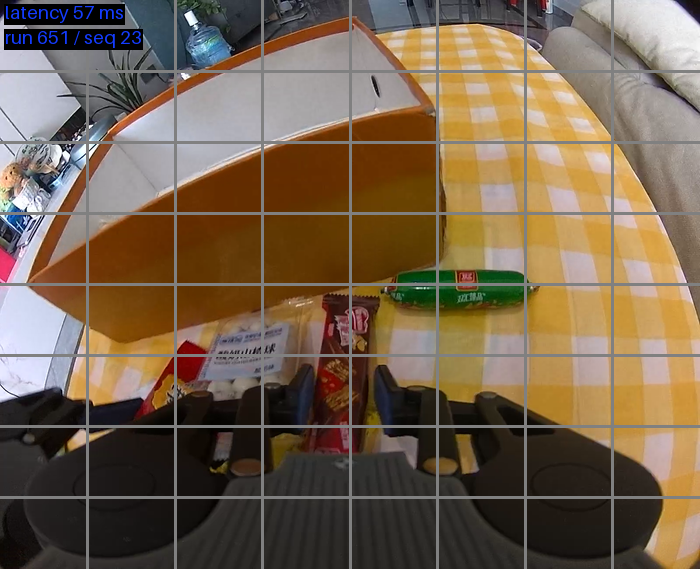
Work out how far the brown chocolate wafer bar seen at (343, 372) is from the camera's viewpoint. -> 163 millimeters
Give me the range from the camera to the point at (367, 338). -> 180 millimeters
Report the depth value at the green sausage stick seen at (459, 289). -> 177 millimeters
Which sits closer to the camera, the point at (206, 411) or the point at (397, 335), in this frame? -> The point at (206, 411)
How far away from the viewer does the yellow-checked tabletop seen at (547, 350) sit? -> 163 millimeters
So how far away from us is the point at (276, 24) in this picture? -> 2338 millimeters
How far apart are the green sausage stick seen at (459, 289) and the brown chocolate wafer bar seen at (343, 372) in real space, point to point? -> 79 millimeters
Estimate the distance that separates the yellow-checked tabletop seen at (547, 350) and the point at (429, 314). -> 76 millimeters
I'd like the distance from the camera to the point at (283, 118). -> 308 millimeters
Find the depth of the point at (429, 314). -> 196 millimeters
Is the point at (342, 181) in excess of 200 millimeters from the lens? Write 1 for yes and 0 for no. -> 0
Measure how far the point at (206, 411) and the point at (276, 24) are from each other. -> 3558 millimeters
